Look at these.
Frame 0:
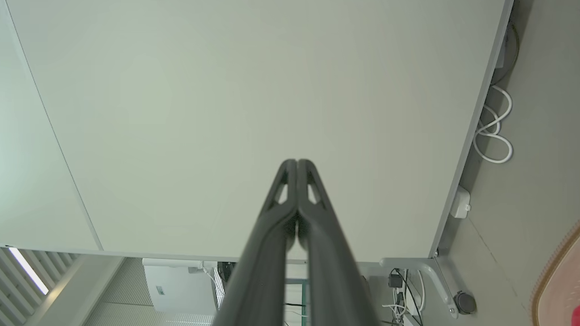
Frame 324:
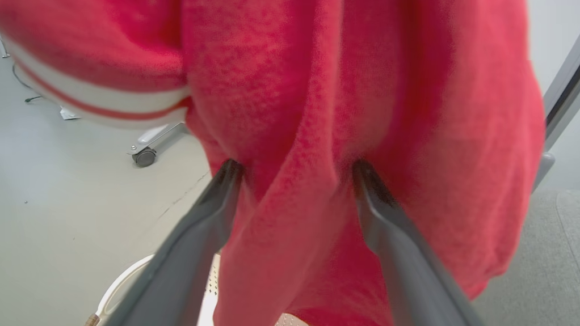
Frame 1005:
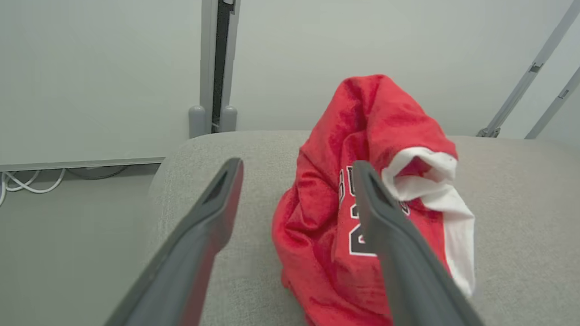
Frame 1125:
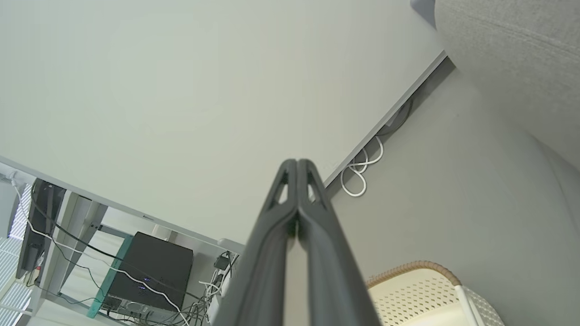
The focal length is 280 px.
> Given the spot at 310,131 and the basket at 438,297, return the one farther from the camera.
The spot at 310,131.
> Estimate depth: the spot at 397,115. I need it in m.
0.843 meters.
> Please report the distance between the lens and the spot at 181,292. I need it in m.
1.982 meters.
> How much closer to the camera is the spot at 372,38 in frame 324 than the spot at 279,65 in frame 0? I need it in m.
0.580 meters.
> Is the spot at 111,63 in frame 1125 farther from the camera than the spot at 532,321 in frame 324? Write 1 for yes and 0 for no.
1
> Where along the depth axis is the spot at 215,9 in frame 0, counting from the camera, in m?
0.610 meters.
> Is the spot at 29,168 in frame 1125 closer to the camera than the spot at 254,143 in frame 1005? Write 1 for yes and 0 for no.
0
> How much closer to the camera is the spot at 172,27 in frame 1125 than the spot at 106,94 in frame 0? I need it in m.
0.100 meters.
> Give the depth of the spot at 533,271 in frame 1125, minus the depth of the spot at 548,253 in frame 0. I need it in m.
-0.141 meters.
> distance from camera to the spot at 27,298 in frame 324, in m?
0.562 meters.
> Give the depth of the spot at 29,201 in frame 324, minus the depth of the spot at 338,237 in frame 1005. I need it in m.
0.584 meters.
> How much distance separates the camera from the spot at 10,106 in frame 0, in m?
0.747 meters.
